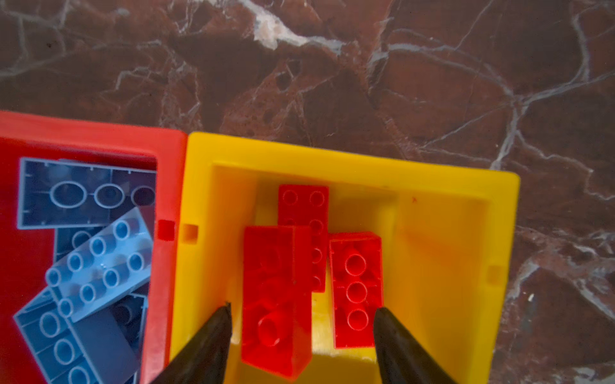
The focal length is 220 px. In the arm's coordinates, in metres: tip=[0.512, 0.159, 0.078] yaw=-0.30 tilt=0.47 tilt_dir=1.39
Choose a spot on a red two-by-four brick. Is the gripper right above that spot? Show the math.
Red two-by-four brick: pixel (276, 331)
Going straight down, the gripper lands at: (298, 303)
Gap right in the picture: about -0.011 m
Gap up in the picture: about -0.013 m
Picture right, in the arm's axes = (cos(yaw), sin(yaw)) = (cos(-0.30), sin(-0.30)) = (0.955, -0.296)
Picture up, in the arm's axes = (-sin(yaw), cos(yaw)) = (0.296, 0.955)
Move = gap right * picture right + gap up * picture up = -0.011 * (0.955, -0.296) + (-0.013) * (0.296, 0.955) = (-0.014, -0.009) m
Target = tip + move = (0.512, 0.159) + (-0.014, -0.009) = (0.498, 0.150) m
Distance to move = sqrt((-0.014)^2 + (-0.009)^2) = 0.017 m
Lined up (within 0.02 m)? 0.017 < 0.02, so yes
